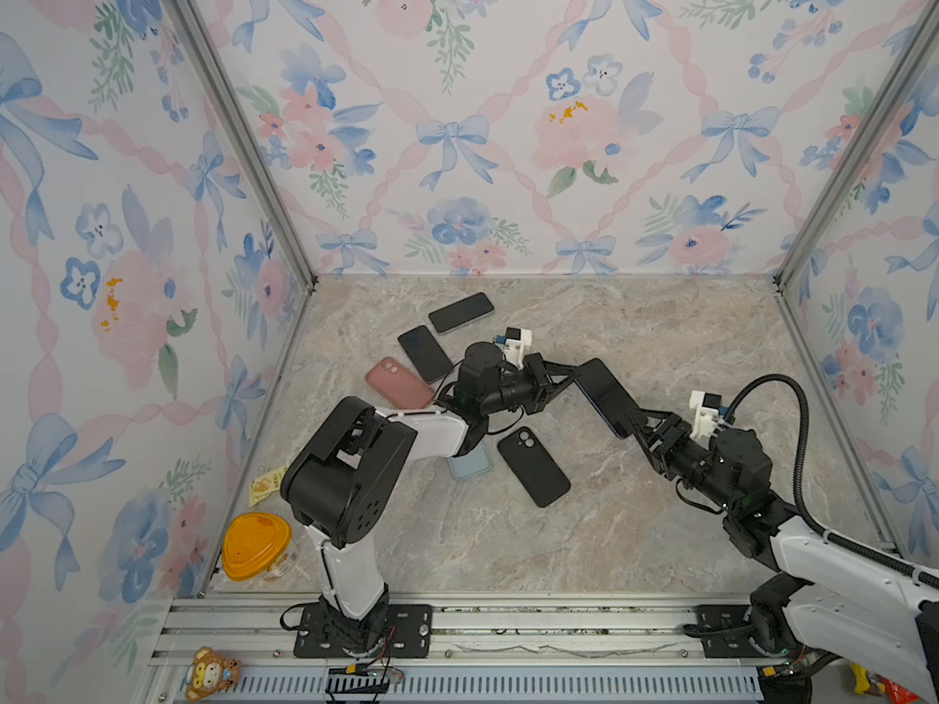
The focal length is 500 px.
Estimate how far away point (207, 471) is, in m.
0.870
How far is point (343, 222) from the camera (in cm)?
114.1
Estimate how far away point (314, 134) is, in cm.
97.8
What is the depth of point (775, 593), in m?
0.668
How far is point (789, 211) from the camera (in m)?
1.121
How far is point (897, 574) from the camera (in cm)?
49.3
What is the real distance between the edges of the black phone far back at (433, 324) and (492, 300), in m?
0.148
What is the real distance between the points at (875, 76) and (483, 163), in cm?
73.4
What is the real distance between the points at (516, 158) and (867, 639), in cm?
92.9
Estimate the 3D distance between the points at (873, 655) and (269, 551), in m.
0.770
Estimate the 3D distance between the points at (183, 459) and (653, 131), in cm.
101.9
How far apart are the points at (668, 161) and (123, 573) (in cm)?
114.2
